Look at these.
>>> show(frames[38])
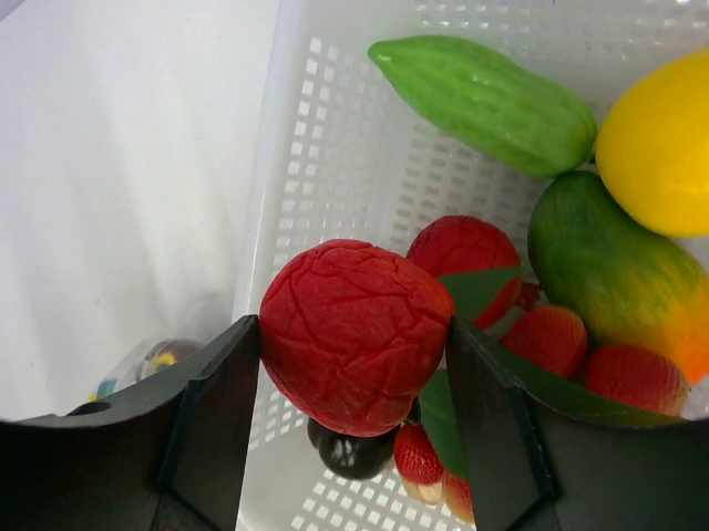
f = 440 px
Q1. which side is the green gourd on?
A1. right

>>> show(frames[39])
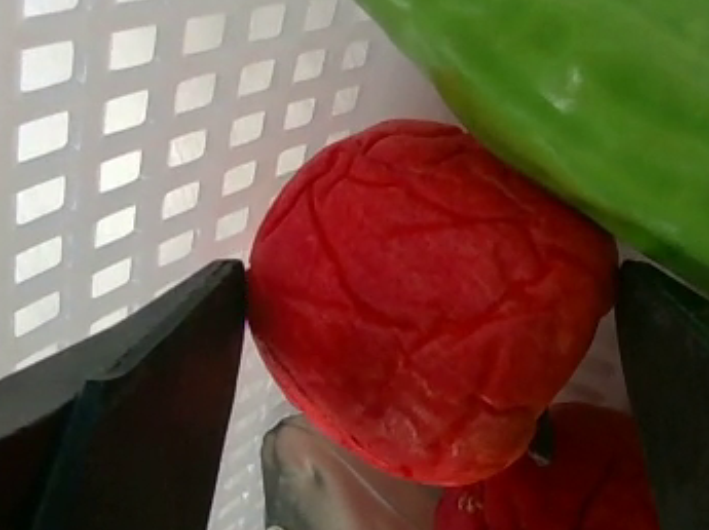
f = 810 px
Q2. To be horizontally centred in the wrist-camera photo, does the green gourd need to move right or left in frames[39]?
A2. left

